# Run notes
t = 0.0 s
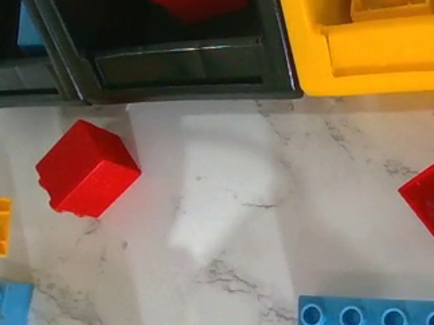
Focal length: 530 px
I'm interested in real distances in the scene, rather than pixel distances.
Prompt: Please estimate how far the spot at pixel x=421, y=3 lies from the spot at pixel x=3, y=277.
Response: Roughly 0.279 m

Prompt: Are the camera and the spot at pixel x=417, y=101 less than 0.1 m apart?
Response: No

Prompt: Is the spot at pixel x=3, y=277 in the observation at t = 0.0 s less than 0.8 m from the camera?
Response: Yes

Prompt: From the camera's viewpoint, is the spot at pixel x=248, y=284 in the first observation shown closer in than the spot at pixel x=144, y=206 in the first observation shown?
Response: Yes

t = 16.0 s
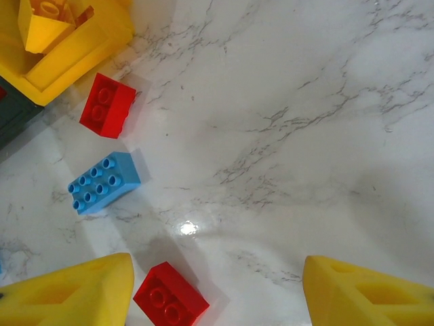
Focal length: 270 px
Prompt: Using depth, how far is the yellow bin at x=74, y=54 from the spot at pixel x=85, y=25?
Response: Roughly 0.027 m

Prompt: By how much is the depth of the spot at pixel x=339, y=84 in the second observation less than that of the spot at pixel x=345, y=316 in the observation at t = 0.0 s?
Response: 0.030 m

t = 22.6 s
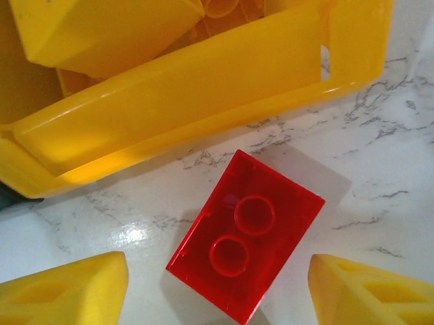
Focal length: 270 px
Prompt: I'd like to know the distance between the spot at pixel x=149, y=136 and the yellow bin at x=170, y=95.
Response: Roughly 0.015 m

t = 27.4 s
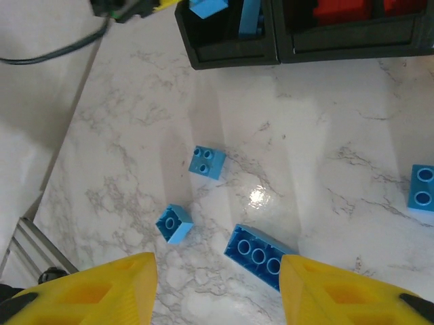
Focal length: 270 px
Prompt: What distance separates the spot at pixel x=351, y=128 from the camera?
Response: Roughly 0.234 m

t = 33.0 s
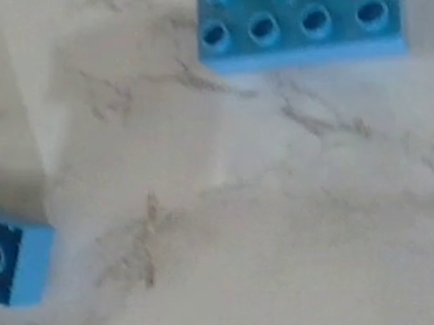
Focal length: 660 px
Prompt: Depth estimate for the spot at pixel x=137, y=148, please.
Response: Roughly 0.246 m

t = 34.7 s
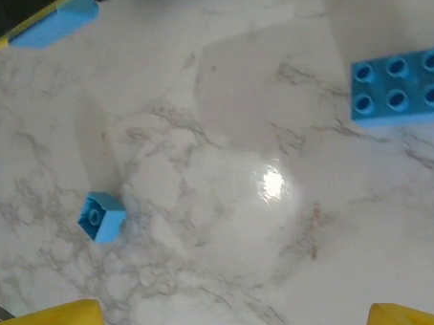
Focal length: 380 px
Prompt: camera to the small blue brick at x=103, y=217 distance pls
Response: Roughly 0.310 m

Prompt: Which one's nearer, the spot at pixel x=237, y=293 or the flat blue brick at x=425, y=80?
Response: The flat blue brick at x=425, y=80

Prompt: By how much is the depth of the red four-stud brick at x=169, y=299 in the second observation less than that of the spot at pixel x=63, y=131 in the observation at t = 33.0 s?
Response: 0.067 m

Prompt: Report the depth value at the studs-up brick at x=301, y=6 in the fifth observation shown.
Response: Roughly 0.209 m

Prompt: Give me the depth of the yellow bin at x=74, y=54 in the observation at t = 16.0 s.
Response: Roughly 0.224 m

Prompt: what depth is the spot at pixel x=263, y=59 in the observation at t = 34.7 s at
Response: Roughly 0.254 m

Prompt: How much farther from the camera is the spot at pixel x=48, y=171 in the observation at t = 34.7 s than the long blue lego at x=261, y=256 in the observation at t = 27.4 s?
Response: 0.175 m

